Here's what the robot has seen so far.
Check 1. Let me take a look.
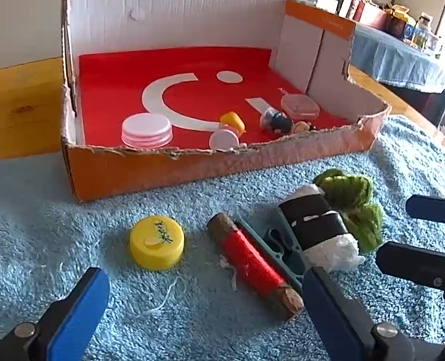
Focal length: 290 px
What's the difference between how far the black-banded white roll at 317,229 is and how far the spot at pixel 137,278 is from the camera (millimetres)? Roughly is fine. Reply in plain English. Relative to the spot at pixel 137,278, the black-banded white roll at 317,229 is further back by 23 millimeters.
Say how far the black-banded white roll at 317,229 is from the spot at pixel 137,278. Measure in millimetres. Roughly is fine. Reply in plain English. From the black-banded white roll at 317,229 to the spot at pixel 137,278 it is 105 millimeters.
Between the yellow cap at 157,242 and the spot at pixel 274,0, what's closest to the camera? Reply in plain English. In the comparison between the yellow cap at 157,242 and the spot at pixel 274,0, the closer to the camera is the yellow cap at 157,242.
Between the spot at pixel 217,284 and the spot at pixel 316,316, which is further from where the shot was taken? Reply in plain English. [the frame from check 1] Of the spot at pixel 316,316 and the spot at pixel 217,284, the more distant from the viewpoint is the spot at pixel 217,284.
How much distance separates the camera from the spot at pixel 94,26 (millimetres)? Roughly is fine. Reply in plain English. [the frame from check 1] Measured from the camera, the spot at pixel 94,26 is 267 millimeters away.
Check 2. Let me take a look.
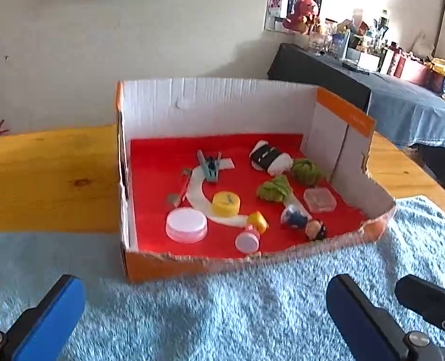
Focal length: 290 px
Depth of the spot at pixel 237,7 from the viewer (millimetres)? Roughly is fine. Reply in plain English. In camera coordinates, the spot at pixel 237,7 has a depth of 1165 millimeters.
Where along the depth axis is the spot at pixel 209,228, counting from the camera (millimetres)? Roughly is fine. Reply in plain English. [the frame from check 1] The distance from the camera to the spot at pixel 209,228 is 167 millimeters.
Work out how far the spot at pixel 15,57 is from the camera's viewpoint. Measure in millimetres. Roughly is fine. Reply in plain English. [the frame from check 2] The depth at the spot at pixel 15,57 is 995 millimeters.
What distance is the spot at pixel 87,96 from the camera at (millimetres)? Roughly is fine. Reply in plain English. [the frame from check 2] Measured from the camera, the spot at pixel 87,96 is 1224 millimeters away.
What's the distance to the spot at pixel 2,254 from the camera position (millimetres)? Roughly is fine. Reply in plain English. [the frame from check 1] The distance between the lens and the spot at pixel 2,254 is 130 millimeters.
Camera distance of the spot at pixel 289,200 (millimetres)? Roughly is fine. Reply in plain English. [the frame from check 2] In camera coordinates, the spot at pixel 289,200 has a depth of 343 millimeters.
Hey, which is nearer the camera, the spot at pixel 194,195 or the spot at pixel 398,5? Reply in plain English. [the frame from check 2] Of the spot at pixel 194,195 and the spot at pixel 398,5, the camera is closer to the spot at pixel 194,195.
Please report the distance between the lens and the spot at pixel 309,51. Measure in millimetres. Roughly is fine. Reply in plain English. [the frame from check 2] The depth of the spot at pixel 309,51 is 1210 millimeters.
